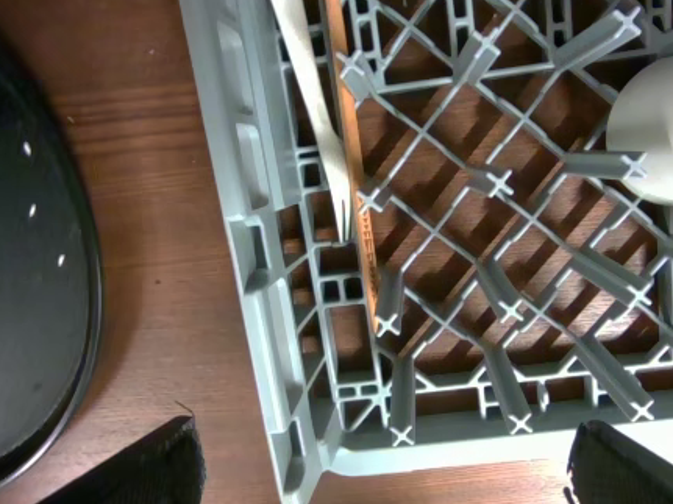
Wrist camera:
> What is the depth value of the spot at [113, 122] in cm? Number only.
31.5
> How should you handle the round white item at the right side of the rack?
Grip it gently and lift it clear of the rack's prongs, in case it is breakable.
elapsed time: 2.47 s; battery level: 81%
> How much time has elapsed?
The elapsed time is 2.47 s.
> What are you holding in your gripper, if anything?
You aren't holding anything in your gripper.
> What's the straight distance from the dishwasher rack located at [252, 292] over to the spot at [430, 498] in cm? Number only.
21.5
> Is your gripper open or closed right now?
Your gripper is open, with its two black fingers spread wide apart.
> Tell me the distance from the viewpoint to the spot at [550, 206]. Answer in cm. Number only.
28.4
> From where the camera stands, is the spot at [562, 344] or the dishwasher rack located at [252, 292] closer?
dishwasher rack located at [252, 292]
